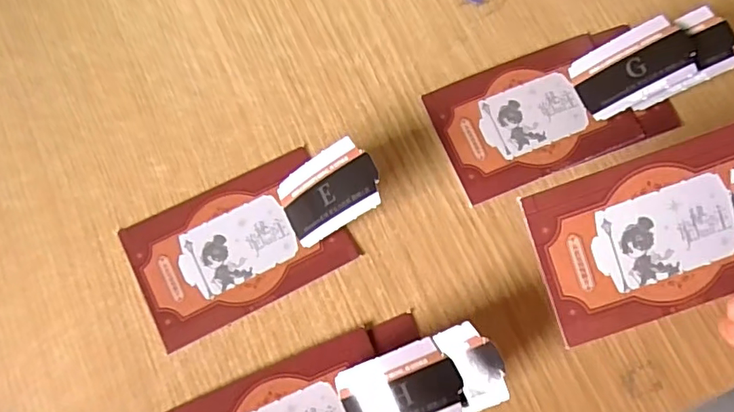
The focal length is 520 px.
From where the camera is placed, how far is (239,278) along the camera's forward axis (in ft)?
0.69

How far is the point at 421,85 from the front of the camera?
23.6cm

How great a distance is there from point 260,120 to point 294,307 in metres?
0.08

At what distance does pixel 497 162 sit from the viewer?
223 millimetres

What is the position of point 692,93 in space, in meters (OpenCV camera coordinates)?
(0.148, -0.051, 0.236)

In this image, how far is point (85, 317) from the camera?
0.20m

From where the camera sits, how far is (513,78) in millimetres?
232

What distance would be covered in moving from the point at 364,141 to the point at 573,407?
0.447ft

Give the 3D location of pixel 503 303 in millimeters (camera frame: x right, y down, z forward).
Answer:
(55, 40, 211)

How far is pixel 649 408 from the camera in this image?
203mm

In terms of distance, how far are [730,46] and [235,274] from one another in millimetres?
223

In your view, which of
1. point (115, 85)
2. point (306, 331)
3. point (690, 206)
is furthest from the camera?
point (115, 85)

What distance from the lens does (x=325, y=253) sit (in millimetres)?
213

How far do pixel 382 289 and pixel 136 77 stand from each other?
142 mm

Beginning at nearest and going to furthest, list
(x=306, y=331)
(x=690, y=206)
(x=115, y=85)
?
1. (x=690, y=206)
2. (x=306, y=331)
3. (x=115, y=85)

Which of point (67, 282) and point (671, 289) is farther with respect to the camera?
point (67, 282)

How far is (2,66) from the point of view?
229 millimetres

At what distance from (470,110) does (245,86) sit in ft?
0.33

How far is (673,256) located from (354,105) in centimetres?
13.7

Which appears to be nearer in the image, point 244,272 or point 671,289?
point 671,289

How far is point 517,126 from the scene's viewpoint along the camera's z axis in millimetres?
227

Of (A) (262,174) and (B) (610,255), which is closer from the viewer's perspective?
(B) (610,255)

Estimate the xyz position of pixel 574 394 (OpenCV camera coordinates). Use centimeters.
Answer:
(8.2, 7.4, 20.4)
